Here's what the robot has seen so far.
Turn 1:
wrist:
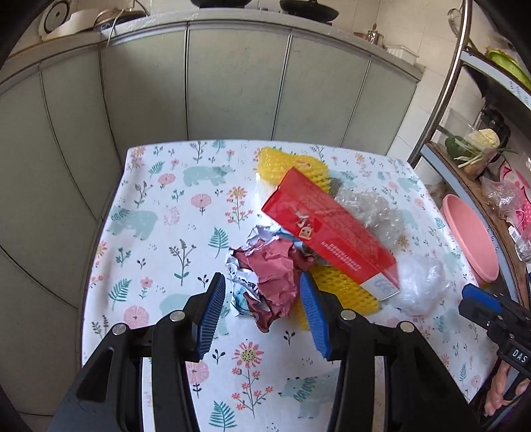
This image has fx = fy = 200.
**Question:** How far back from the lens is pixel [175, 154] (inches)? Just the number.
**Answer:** 9.9

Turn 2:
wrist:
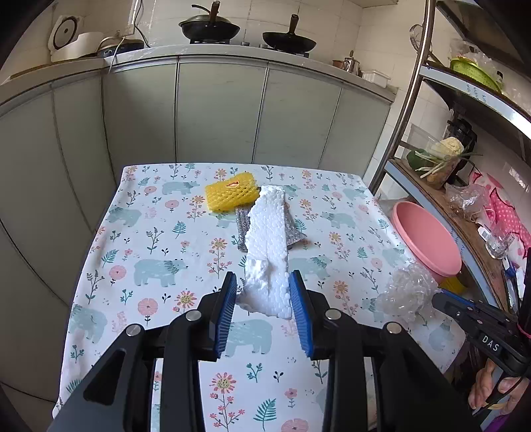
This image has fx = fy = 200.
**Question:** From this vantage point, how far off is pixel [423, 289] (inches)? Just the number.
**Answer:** 5.6

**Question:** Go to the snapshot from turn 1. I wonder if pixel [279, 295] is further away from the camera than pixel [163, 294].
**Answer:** Nope.

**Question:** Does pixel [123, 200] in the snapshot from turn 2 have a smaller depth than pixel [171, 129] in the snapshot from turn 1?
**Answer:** Yep.

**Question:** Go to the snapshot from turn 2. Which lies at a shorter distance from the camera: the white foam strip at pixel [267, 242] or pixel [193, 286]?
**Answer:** white foam strip at pixel [267, 242]

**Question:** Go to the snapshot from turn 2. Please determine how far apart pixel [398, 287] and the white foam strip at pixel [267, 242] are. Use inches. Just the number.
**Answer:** 5.3

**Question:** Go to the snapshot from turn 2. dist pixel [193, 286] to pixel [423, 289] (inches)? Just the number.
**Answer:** 9.3

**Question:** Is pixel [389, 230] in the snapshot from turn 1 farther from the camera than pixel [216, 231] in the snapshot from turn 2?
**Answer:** Nope.

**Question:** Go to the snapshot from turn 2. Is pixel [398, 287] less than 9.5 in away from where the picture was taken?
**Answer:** Yep.

